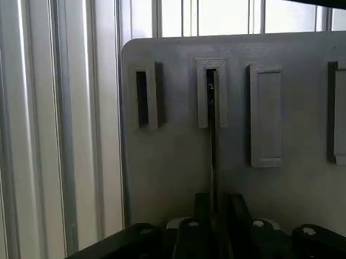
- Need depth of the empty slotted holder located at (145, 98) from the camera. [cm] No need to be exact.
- Around 16 cm.
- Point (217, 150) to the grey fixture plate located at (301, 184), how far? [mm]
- Around 56 mm.
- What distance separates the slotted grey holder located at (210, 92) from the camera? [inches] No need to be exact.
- Around 6 in.
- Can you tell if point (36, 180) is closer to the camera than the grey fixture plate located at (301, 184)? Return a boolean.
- False
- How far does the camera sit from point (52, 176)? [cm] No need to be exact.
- Around 20 cm.
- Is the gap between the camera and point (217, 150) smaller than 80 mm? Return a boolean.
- False
